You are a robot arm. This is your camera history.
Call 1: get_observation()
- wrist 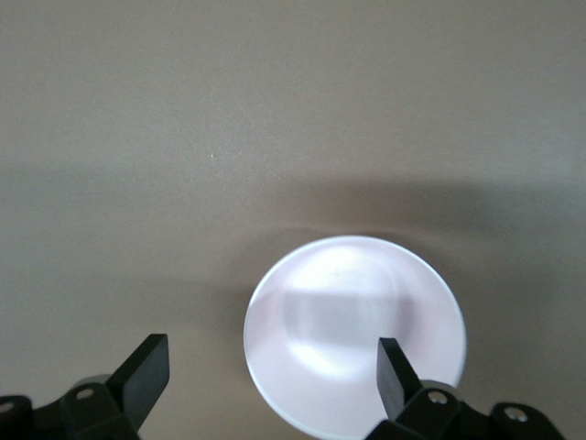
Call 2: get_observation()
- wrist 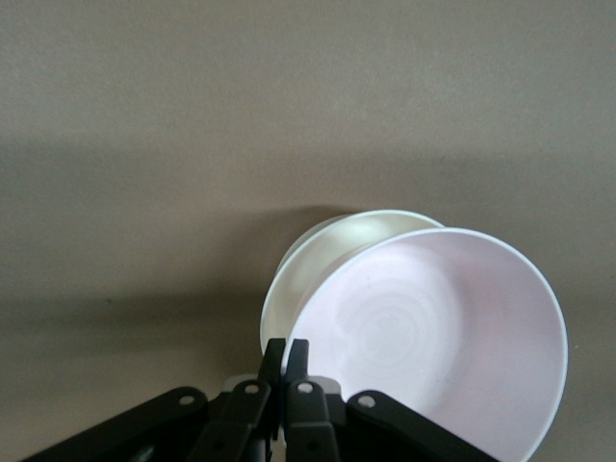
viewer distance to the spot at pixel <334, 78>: 8 inches
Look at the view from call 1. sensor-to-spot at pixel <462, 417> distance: 4 inches
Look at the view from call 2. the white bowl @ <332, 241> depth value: 8 inches
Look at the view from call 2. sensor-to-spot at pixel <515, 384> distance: 7 inches
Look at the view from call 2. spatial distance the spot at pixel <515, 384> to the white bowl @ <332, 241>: 4 inches
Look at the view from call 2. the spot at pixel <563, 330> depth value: 6 inches
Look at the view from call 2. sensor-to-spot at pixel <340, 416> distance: 4 inches
